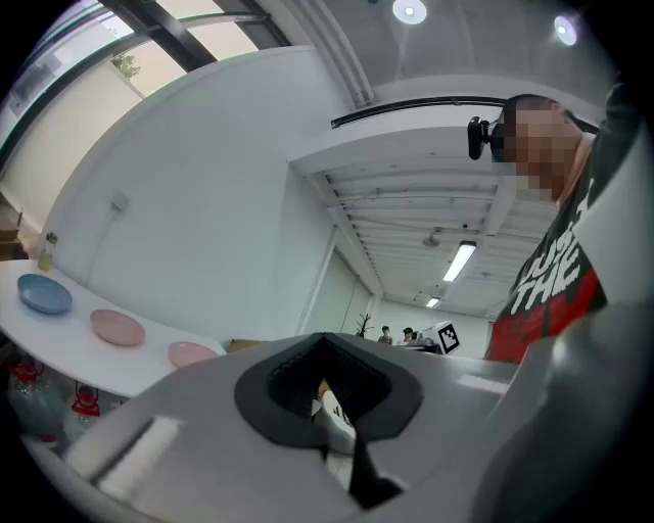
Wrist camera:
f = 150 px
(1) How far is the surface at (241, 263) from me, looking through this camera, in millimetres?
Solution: 1119
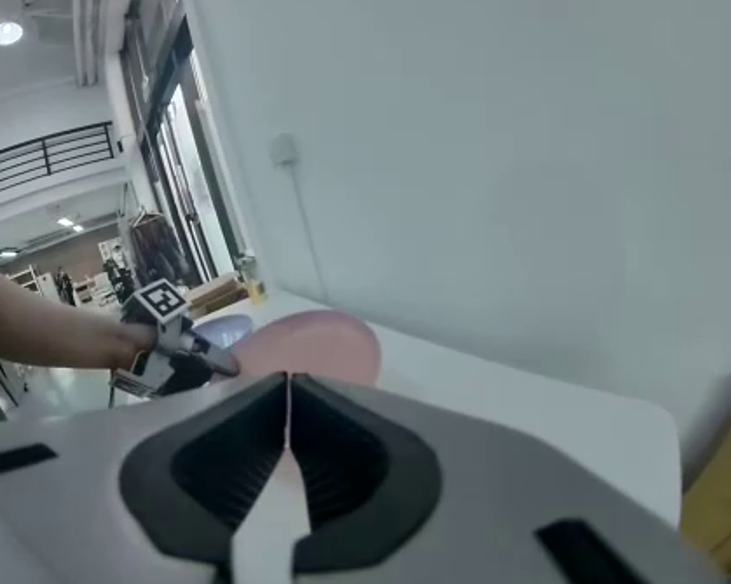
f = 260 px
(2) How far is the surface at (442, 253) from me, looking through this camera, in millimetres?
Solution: 575
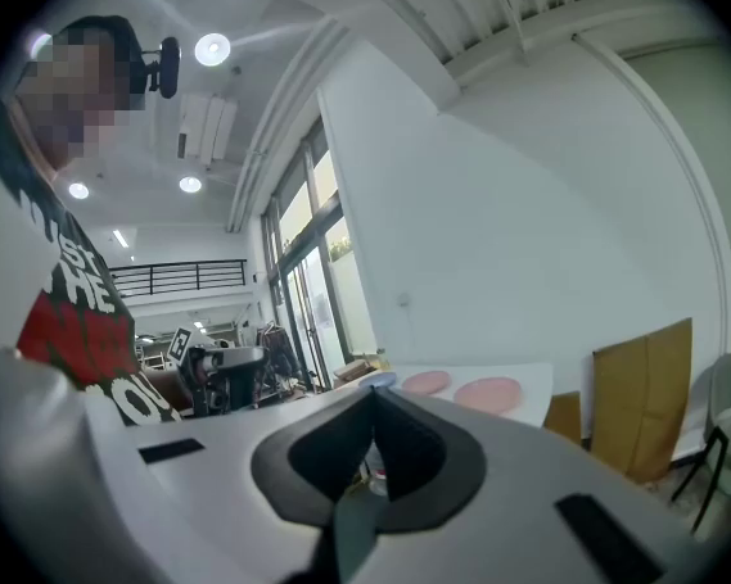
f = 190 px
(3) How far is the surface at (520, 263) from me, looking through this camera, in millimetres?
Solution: 822
